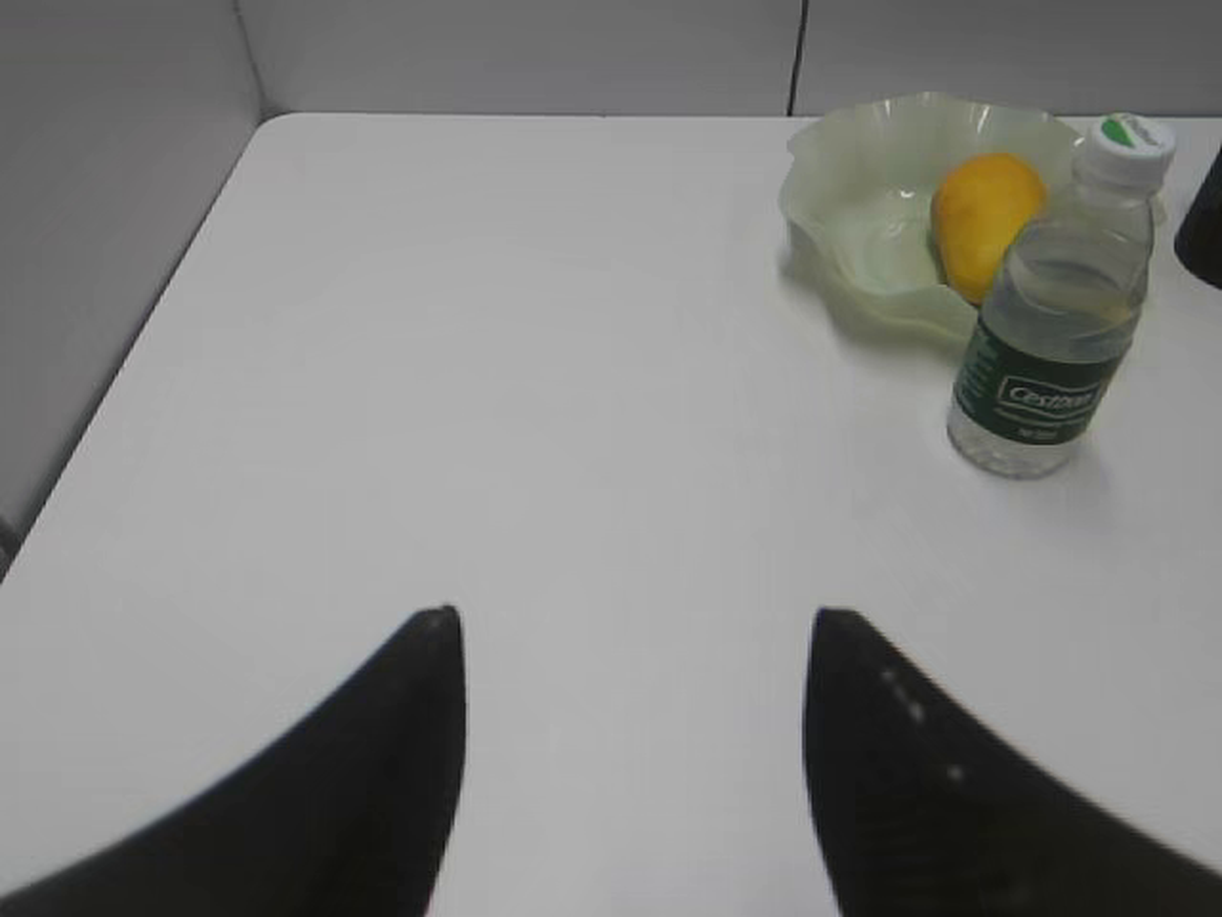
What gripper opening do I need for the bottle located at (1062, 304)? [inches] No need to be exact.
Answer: I'd say 2 in.
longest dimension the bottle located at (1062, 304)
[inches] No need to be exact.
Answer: 7 in, roughly.
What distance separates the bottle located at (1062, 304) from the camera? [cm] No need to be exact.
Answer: The camera is 39 cm from the bottle located at (1062, 304).
